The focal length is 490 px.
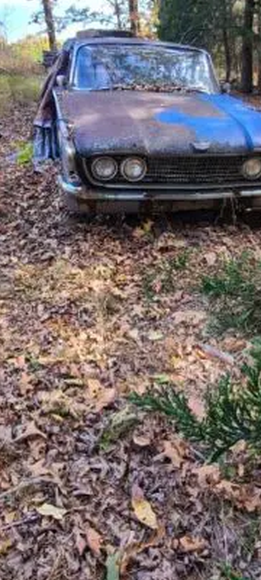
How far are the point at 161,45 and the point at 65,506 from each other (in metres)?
5.09

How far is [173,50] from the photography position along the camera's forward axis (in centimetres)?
551

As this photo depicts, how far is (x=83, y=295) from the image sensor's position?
3627mm

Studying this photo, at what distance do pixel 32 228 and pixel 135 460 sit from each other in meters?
2.78

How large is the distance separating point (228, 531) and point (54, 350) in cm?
149

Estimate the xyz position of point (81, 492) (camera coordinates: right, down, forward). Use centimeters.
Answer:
(-22, 90, 234)

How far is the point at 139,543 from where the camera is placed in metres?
2.15

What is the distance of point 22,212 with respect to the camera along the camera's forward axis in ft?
16.5

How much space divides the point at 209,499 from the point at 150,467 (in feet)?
1.03

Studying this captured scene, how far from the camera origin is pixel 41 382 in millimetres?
2943

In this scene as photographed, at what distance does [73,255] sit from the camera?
13.4 ft

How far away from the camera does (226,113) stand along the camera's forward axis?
14.5 ft

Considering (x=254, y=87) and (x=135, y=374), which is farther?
(x=254, y=87)

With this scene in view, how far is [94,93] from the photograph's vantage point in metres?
4.77

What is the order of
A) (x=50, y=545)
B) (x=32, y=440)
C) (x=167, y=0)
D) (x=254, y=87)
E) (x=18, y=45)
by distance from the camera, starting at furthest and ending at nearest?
(x=18, y=45), (x=254, y=87), (x=167, y=0), (x=32, y=440), (x=50, y=545)

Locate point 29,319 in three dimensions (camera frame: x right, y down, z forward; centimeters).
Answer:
(-70, 19, 346)

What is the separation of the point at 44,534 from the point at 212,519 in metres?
0.71

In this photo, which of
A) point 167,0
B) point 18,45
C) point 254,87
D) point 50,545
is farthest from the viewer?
point 18,45

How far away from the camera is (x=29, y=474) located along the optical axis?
95.5 inches

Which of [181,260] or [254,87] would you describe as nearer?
[181,260]

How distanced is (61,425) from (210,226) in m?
2.48

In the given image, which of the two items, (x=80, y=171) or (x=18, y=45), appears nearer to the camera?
(x=80, y=171)

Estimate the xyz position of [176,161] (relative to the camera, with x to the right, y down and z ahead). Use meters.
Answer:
(0.37, -1.05, 3.87)
